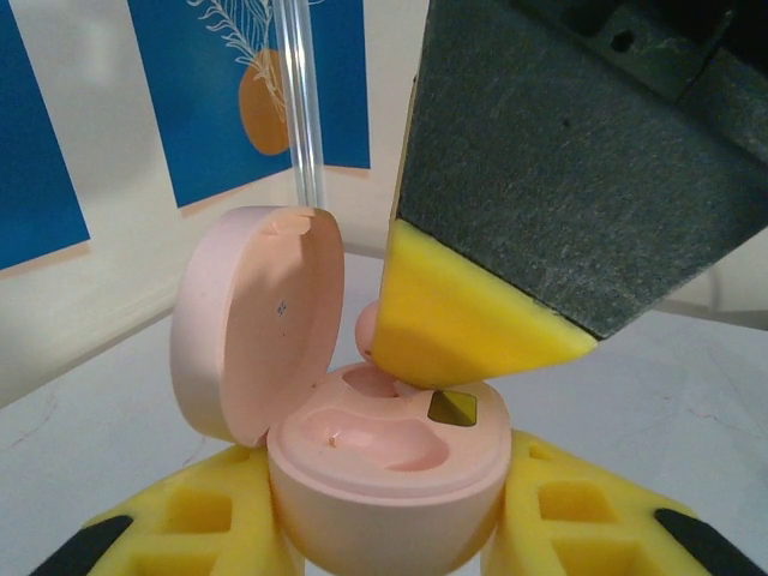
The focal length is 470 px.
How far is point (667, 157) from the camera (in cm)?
6.1
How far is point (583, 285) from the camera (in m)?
0.067
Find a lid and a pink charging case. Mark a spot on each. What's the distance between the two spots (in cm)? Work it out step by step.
Lid: at (257, 312), depth ~ 8.0 cm
Pink charging case: at (388, 489), depth ~ 6.1 cm
Gap in the image plane ~ 3.1 cm
Depth gap = 8.0 - 6.1 = 1.9 cm
Distance = sqrt(gap in the image plane**2 + depth gap**2) = sqrt(3.1**2 + 1.9**2) = 3.6 cm
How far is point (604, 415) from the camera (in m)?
0.436
